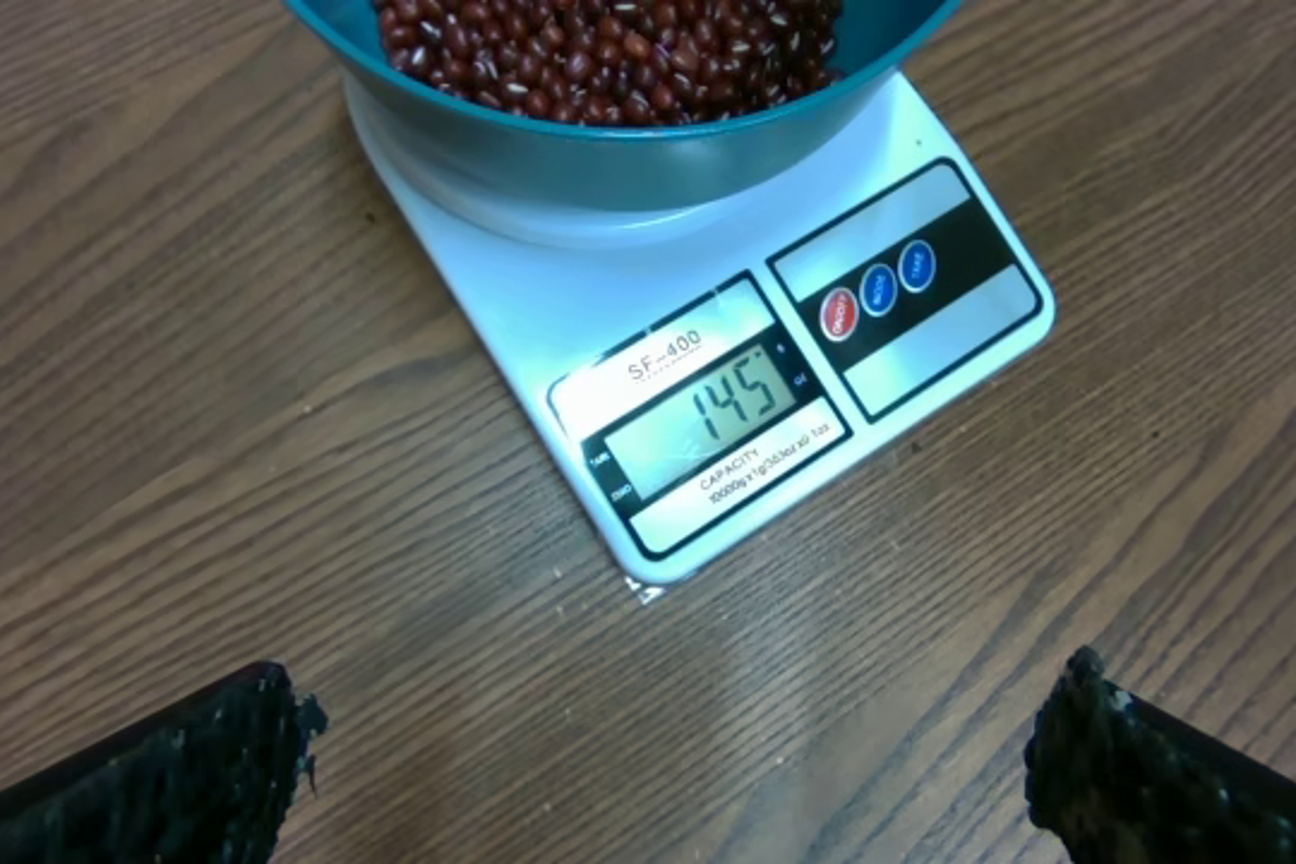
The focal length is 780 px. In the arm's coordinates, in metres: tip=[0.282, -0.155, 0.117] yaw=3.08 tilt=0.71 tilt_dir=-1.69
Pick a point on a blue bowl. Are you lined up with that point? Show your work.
Blue bowl: pixel (610, 169)
Where the gripper would land if lowered vertically: (654, 668)
Error right in the image ≈ -0.013 m
Error up in the image ≈ 0.099 m
Image right, in the arm's axes = (cos(yaw), sin(yaw)) = (cos(3.08), sin(3.08)) = (-0.998, 0.062)
Image up, in the arm's axes = (-sin(yaw), cos(yaw)) = (-0.062, -0.998)
Move = error right × image right + error up × image up = -0.013 × (-0.998, 0.062) + 0.099 × (-0.062, -0.998) = (0.007, -0.100) m
Goal = tip + move = (0.282, -0.155) + (0.007, -0.100) = (0.289, -0.255) m
Length of the move = √(0.007² + (-0.100)²) = 0.100 m
Lined up (within 0.02 m)? 0.100 ≥ 0.02, so no
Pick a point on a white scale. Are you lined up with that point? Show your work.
White scale: pixel (726, 337)
Where the gripper would land if lowered vertically: (654, 668)
Error right in the image ≈ 0.017 m
Error up in the image ≈ 0.090 m
Image right, in the arm's axes = (cos(yaw), sin(yaw)) = (cos(3.08), sin(3.08)) = (-0.998, 0.062)
Image up, in the arm's axes = (-sin(yaw), cos(yaw)) = (-0.062, -0.998)
Move = error right × image right + error up × image up = 0.017 × (-0.998, 0.062) + 0.090 × (-0.062, -0.998) = (-0.023, -0.089) m
Goal = tip + move = (0.282, -0.155) + (-0.023, -0.089) = (0.259, -0.244) m
Length of the move = √((-0.023)² + (-0.089)²) = 0.092 m
Lined up (within 0.02 m)? 0.092 ≥ 0.02, so no
